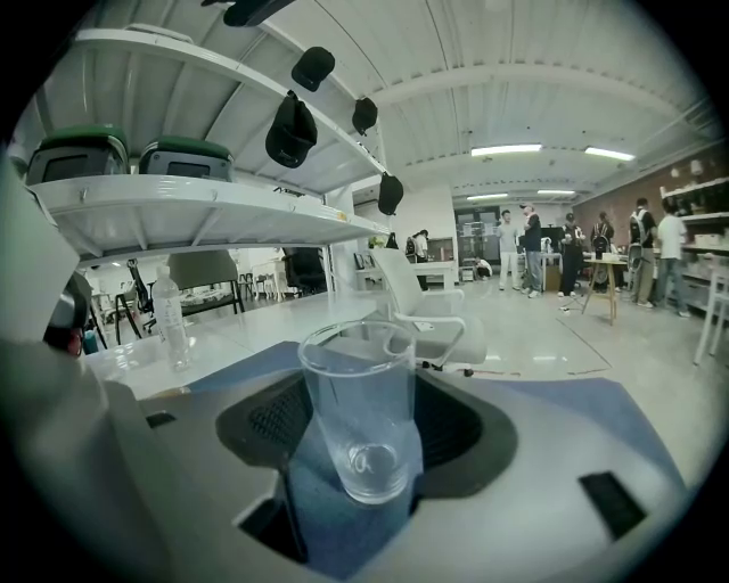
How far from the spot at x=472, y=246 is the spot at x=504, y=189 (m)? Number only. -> 1.98
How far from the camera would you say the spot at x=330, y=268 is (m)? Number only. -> 1.53
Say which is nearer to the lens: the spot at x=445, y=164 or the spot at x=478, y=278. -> spot at x=445, y=164
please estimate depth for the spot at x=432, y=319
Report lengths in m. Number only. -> 0.68
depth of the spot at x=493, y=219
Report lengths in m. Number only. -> 4.17
